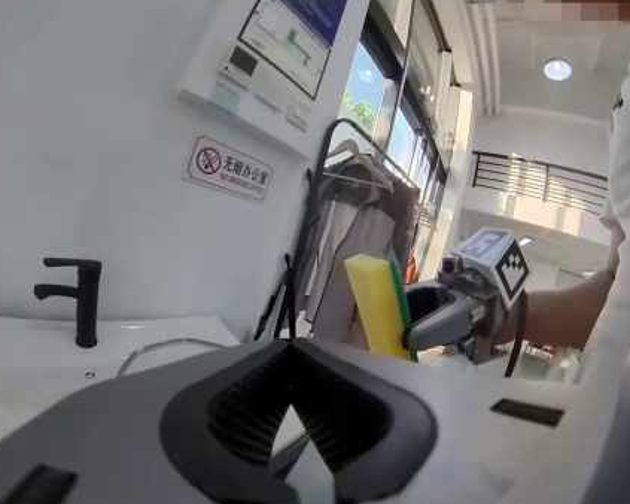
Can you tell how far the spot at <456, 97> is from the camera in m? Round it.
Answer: About 3.60 m.
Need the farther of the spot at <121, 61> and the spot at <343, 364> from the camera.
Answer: The spot at <121, 61>.
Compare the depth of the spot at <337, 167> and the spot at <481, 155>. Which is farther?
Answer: I think the spot at <481, 155>.
